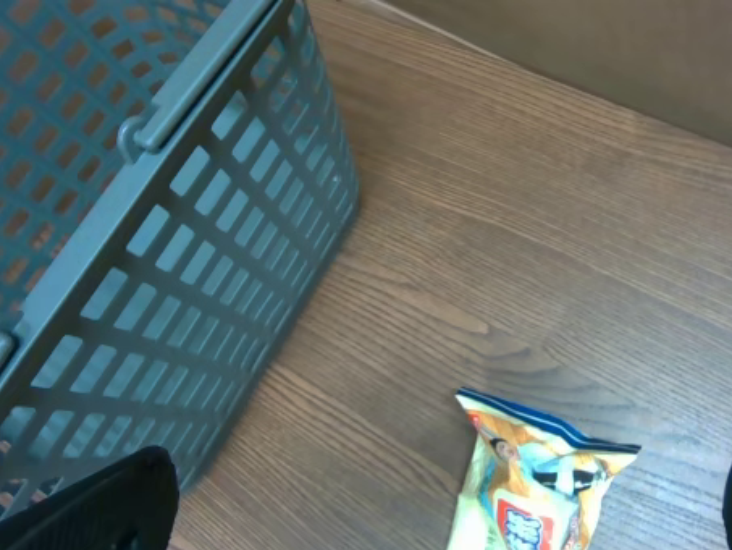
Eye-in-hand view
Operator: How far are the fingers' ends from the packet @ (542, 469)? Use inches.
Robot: 11.0
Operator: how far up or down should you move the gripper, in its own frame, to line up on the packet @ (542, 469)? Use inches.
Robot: down by 7.5
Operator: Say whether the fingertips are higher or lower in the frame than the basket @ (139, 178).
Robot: lower
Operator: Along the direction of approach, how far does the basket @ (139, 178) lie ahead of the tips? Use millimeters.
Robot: 148
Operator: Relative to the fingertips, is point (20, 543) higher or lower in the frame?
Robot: lower
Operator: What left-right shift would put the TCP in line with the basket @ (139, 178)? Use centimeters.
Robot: left by 12.7
